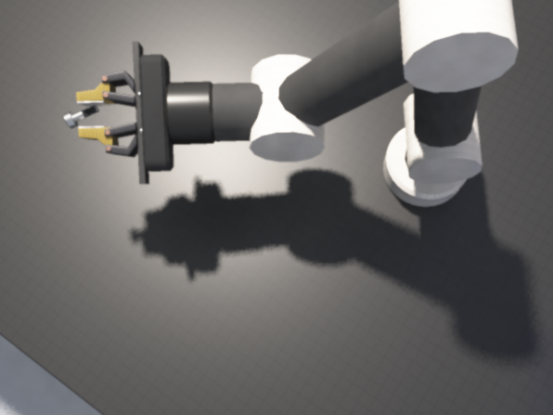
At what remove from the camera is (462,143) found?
50.8 cm

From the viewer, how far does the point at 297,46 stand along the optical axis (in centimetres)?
69.9

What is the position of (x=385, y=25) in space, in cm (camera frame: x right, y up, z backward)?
(7.7, 12.9, -38.1)

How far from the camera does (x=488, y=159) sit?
2.088ft

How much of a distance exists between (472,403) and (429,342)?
7.5cm

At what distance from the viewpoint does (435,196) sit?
0.592 m

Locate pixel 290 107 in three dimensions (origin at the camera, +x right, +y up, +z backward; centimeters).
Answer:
(1.3, 8.9, -47.4)

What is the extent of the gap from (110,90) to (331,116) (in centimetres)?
21.1

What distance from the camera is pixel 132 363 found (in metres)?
0.589

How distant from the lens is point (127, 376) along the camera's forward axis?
1.919 feet

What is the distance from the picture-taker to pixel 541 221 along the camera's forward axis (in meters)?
0.610

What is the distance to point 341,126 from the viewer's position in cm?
66.1

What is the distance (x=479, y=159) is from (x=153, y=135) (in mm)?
313

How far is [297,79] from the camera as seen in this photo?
18.28 inches

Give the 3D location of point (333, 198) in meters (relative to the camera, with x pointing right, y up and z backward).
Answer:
(0.068, 0.011, -0.633)
